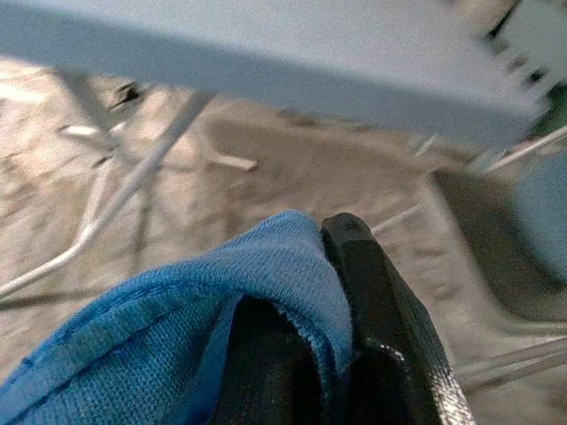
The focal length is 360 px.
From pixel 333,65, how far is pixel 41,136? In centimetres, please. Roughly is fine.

108

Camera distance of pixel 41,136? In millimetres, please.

1032

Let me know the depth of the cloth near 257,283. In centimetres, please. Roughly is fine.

6

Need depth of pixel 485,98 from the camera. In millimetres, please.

287

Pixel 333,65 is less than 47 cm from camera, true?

Yes

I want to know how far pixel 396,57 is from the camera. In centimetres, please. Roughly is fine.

29

